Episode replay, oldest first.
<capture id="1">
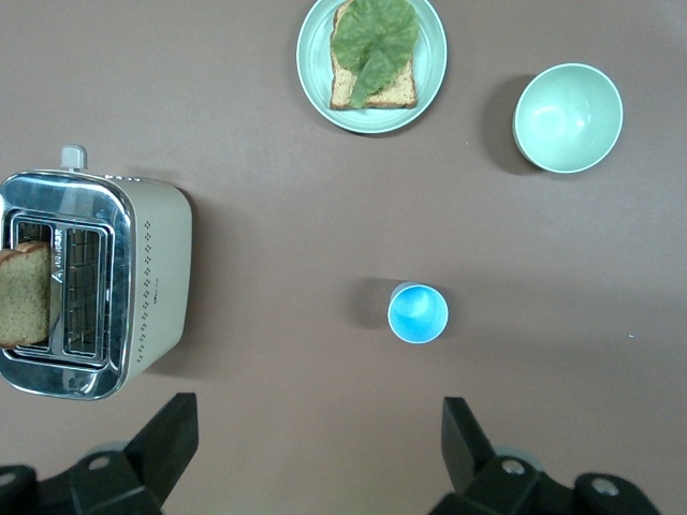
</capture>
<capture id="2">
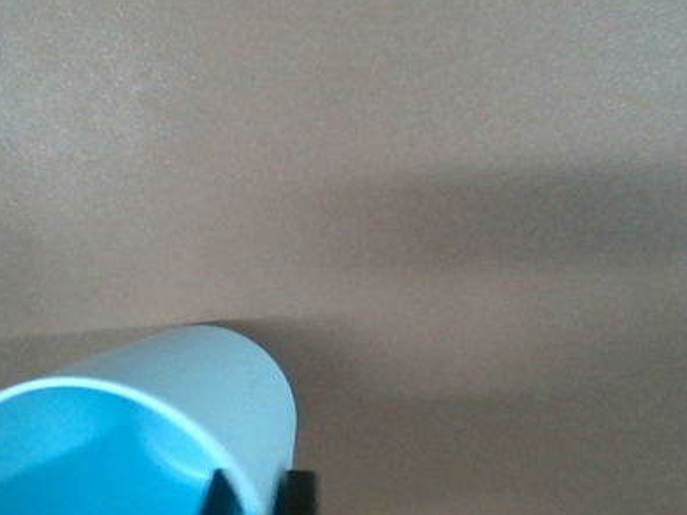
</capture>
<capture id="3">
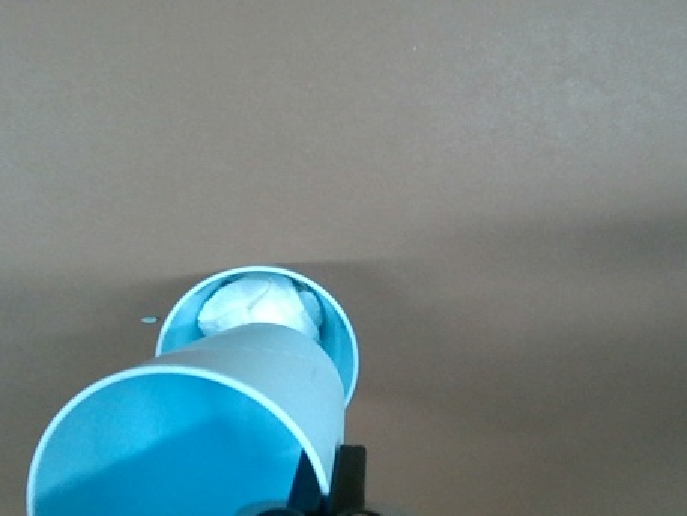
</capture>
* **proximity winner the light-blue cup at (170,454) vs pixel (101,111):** light-blue cup at (170,454)
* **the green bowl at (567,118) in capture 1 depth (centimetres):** 56.4
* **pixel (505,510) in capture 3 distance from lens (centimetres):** 32.9
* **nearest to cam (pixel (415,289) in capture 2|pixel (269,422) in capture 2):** pixel (269,422) in capture 2
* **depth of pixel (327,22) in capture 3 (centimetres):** 28.8
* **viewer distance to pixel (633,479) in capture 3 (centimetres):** 33.3
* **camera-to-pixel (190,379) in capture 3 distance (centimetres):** 19.1
